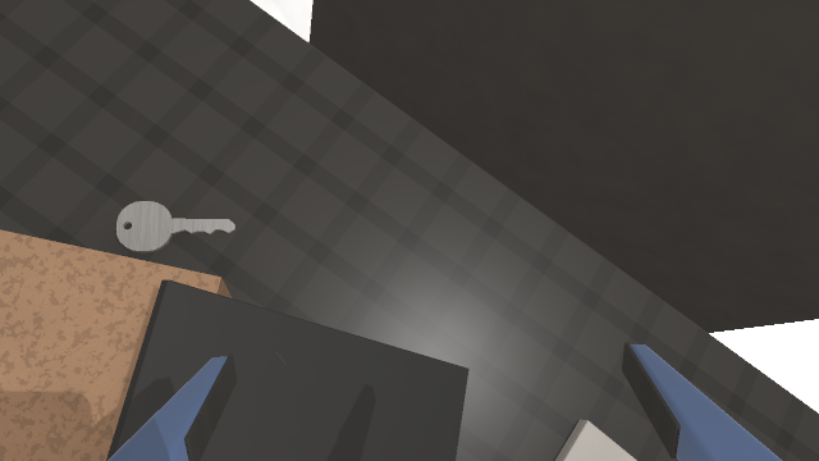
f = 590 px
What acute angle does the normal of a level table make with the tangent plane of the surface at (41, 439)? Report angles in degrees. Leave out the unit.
90
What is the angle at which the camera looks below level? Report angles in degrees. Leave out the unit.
71
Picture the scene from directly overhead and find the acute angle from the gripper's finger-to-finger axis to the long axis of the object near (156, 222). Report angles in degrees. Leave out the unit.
10
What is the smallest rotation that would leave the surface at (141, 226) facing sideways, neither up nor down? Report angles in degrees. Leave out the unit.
90
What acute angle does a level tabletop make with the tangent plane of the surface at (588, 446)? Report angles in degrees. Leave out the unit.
0
